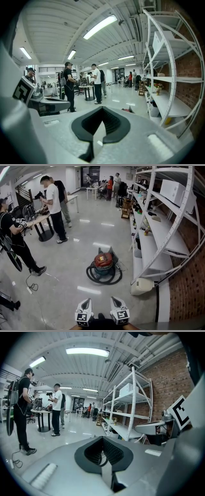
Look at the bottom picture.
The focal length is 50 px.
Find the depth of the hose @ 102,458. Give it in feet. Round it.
3 feet.
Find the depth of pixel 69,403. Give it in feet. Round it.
16 feet.
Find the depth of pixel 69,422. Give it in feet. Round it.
9 feet.
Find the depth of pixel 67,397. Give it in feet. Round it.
16 feet.
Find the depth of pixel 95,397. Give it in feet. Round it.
18 feet.
